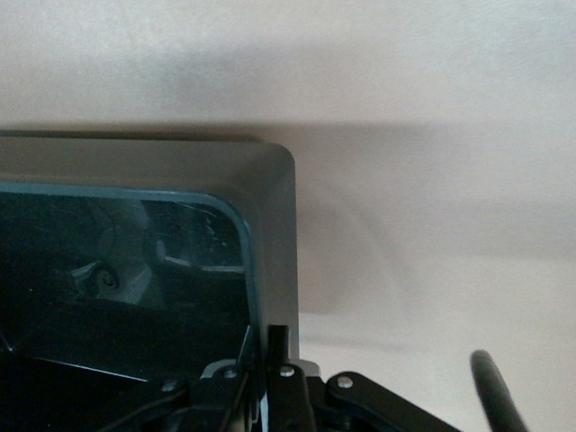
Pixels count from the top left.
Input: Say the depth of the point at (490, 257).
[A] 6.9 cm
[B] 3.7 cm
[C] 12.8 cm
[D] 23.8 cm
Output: D
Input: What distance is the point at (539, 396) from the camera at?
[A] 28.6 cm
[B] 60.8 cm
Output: A
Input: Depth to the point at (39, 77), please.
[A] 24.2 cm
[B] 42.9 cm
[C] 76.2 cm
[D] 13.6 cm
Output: A
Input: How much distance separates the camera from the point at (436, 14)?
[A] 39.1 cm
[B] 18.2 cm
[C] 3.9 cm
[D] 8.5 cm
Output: B
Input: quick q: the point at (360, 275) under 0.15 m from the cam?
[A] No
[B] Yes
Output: A
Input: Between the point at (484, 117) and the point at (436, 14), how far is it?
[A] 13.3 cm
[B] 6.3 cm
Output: B
